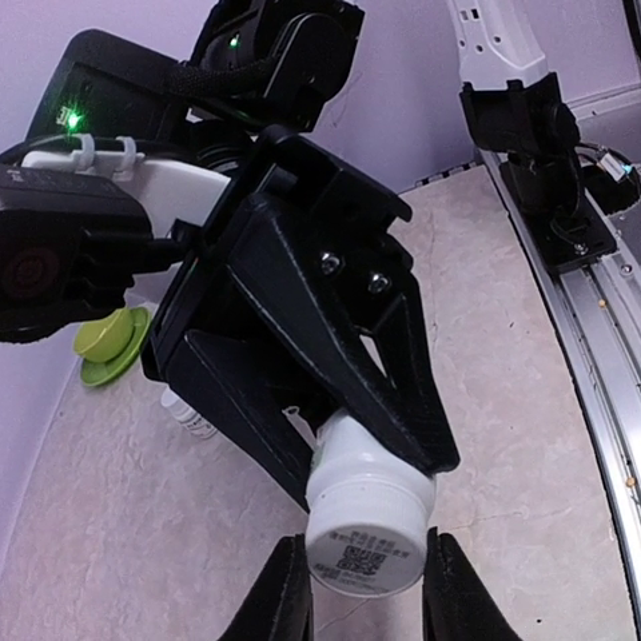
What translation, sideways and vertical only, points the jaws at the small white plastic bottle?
right by 0.0 centimeters, up by 1.7 centimeters
